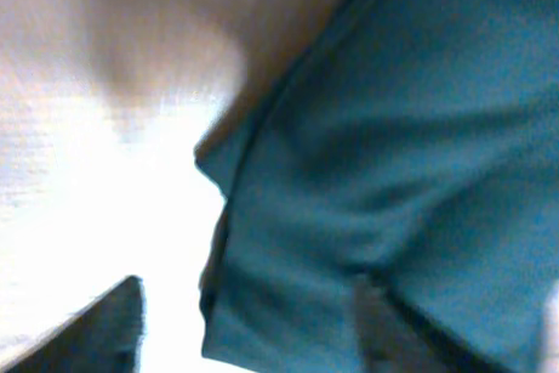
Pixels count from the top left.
The lateral move that lines the hand up with the grey garment located at (426, 167) is 7.5 centimeters right.
